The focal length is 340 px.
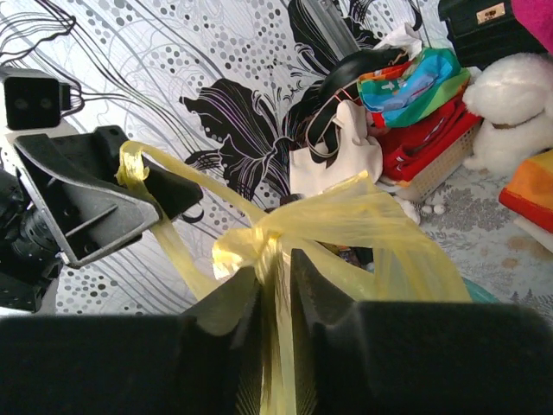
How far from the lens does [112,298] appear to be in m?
0.79

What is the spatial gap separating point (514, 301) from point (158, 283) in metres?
0.73

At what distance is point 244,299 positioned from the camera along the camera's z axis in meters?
0.09

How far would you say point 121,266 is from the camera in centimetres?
77.7

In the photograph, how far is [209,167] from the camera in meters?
0.82

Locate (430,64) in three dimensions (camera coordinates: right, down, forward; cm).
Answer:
(31.6, -30.6, 68.8)

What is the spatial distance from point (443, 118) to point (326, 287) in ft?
2.19

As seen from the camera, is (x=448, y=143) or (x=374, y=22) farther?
(x=374, y=22)

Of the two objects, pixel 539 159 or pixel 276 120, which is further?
pixel 276 120

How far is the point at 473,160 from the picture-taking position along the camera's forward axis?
64.9 cm

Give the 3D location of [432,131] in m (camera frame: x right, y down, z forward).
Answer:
(0.303, -0.158, 0.655)

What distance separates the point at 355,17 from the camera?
79.3cm

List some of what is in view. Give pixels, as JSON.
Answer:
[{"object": "bunched knot", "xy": [259, 242]}]

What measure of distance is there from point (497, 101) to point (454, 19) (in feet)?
0.50

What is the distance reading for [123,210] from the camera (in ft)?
0.71

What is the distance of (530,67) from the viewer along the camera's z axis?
1.614 ft

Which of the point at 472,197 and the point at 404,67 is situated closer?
the point at 472,197

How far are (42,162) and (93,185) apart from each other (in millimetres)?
34
